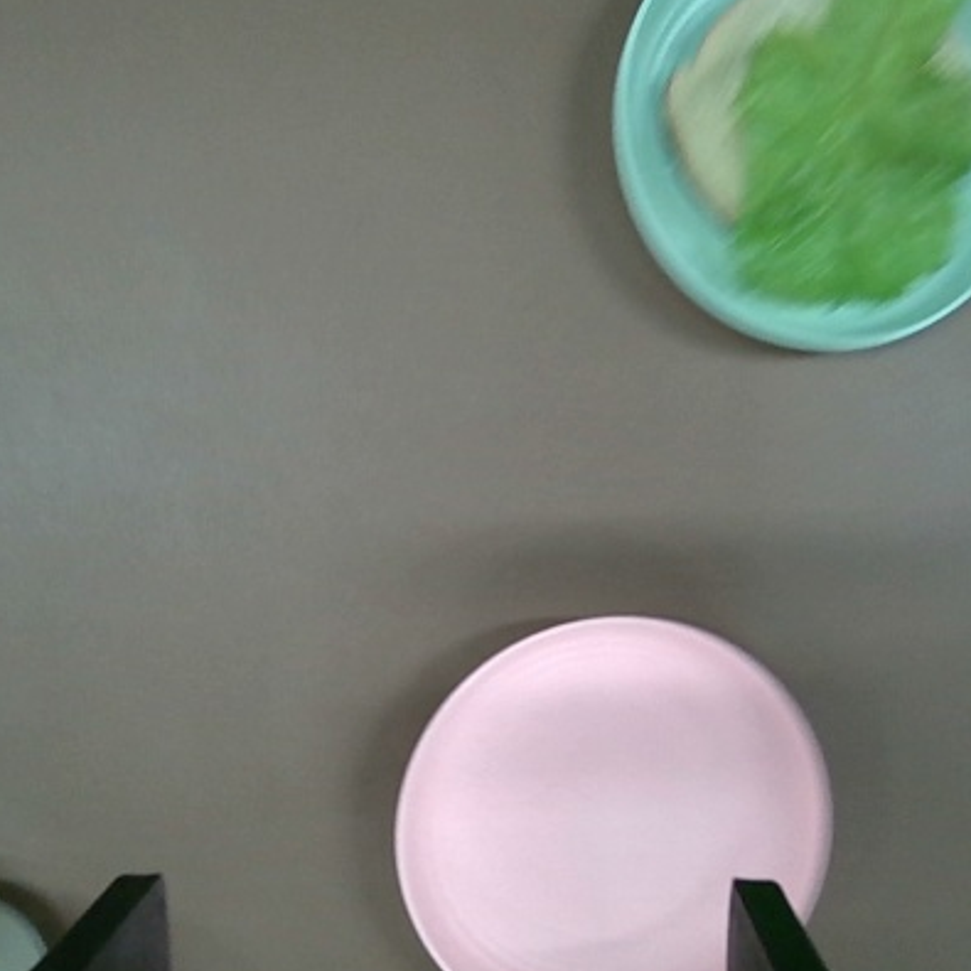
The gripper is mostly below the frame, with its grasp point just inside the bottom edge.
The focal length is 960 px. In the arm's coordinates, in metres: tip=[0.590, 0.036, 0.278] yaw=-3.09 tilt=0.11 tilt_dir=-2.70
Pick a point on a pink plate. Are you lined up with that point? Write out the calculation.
Pink plate: pixel (623, 768)
Where the gripper would land: (425, 683)
Gap right in the picture ≈ 0.092 m
Gap up in the picture ≈ -0.044 m
Picture right, in the arm's axes = (cos(yaw), sin(yaw)) = (cos(-3.09), sin(-3.09)) = (-0.999, -0.052)
Picture up, in the arm's axes = (-sin(yaw), cos(yaw)) = (0.052, -0.999)
Move = gap right × picture right + gap up × picture up = 0.092 × (-0.999, -0.052) + (-0.044) × (0.052, -0.999) = (-0.094, 0.039) m
Goal = tip + move = (0.590, 0.036) + (-0.094, 0.039) = (0.496, 0.075) m
Length of the move = √((-0.094)² + 0.039²) = 0.102 m
Lined up (within 0.02 m)? 0.102 ≥ 0.02, so no
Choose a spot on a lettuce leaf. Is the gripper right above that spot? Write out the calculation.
Lettuce leaf: pixel (861, 129)
Where the gripper would land: (425, 683)
Gap right in the picture ≈ 0.196 m
Gap up in the picture ≈ 0.241 m
Picture right, in the arm's axes = (cos(yaw), sin(yaw)) = (cos(-3.09), sin(-3.09)) = (-0.999, -0.052)
Picture up, in the arm's axes = (-sin(yaw), cos(yaw)) = (0.052, -0.999)
Move = gap right × picture right + gap up × picture up = 0.196 × (-0.999, -0.052) + 0.241 × (0.052, -0.999) = (-0.183, -0.251) m
Goal = tip + move = (0.590, 0.036) + (-0.183, -0.251) = (0.407, -0.215) m
Length of the move = √((-0.183)² + (-0.251)²) = 0.311 m
Lined up (within 0.02 m)? 0.311 ≥ 0.02, so no
